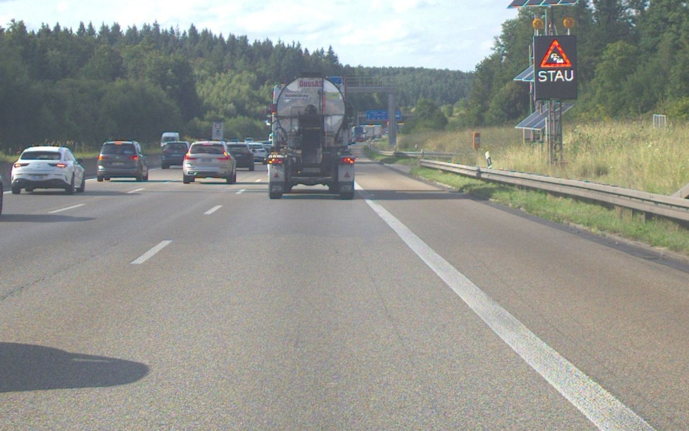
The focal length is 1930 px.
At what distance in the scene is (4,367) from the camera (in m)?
13.8

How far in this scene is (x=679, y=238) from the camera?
29.5 m

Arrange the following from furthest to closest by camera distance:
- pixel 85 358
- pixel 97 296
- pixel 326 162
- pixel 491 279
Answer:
pixel 326 162 → pixel 491 279 → pixel 97 296 → pixel 85 358

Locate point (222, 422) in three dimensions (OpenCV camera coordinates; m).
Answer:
(-0.69, 1.16, 10.90)

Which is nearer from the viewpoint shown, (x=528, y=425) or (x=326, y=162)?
(x=528, y=425)

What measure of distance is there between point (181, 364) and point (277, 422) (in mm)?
3329

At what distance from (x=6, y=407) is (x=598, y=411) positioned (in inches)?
140

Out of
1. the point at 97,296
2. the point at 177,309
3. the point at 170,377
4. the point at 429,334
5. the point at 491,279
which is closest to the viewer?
the point at 170,377

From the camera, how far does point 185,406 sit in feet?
38.1

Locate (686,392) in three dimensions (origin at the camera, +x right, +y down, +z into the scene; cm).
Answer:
(220, 113, 1248)

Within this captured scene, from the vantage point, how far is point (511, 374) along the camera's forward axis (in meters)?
13.5

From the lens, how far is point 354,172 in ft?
177

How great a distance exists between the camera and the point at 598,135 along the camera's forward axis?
64883 mm

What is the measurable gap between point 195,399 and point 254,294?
8.42m

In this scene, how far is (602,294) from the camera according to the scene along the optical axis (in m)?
20.7

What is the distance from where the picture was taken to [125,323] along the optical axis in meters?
17.2

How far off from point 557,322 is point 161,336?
379 centimetres

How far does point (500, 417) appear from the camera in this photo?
1133 cm

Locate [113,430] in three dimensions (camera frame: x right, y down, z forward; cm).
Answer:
(-129, 119, 1081)

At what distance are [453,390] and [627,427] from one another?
1.94 metres

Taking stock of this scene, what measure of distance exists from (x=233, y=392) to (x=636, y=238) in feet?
67.7

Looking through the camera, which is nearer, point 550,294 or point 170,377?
point 170,377

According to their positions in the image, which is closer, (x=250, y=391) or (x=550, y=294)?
(x=250, y=391)
